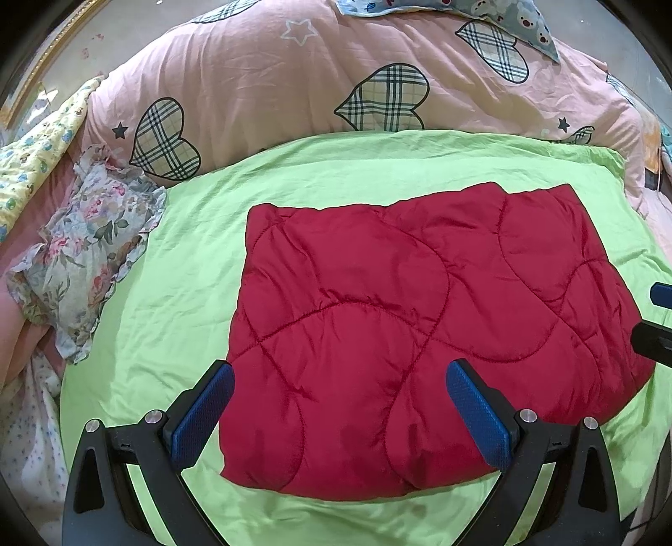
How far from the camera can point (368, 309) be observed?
0.23 m

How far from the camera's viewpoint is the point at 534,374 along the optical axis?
0.17m

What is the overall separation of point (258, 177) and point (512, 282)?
0.49m

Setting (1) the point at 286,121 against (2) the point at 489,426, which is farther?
(1) the point at 286,121

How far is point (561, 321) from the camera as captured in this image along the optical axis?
6.93 inches

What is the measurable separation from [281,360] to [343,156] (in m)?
0.45

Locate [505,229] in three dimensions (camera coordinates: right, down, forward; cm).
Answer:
(18.9, -6.0, 25.0)

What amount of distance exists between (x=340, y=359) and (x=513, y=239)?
22.1cm

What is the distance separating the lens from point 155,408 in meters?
0.29

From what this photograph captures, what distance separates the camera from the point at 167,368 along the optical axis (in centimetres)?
32.6

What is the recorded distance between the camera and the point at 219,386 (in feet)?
0.30

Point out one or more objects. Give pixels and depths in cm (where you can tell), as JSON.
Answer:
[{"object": "frilled floral pillow", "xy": [84, 252]}, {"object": "red quilted garment", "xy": [420, 319], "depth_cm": 22.1}, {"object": "pink duvet", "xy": [273, 84], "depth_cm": 40.5}, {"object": "green sheet", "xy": [177, 336], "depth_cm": 35.7}]

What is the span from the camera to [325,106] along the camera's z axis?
0.46 metres

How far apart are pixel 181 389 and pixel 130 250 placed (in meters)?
0.39

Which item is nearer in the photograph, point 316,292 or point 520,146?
point 316,292

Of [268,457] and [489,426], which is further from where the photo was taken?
[268,457]

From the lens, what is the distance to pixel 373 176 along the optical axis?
18.91 inches

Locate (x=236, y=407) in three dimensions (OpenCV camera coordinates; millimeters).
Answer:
(-88, 108, 198)
